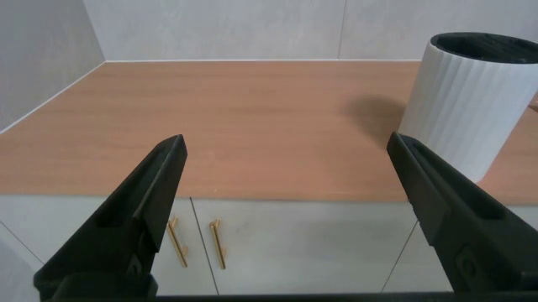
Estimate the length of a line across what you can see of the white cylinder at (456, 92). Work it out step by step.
Real span ~ 14.5 cm
Opposite edges: (419, 69), (512, 127)
Apparent span = sqrt((512 - 419)**2 + (127 - 69)**2) = 110 px
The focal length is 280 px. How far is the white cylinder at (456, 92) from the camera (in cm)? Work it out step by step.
Depth = focal length * real span / apparent span = 280 * 14.5 / 110 = 36.9 cm
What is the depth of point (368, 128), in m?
0.552
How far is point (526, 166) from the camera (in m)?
0.458
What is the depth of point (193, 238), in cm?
52.6
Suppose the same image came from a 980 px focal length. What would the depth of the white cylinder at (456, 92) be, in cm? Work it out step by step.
Depth = focal length * real span / apparent span = 980 * 14.5 / 110 = 129.2 cm
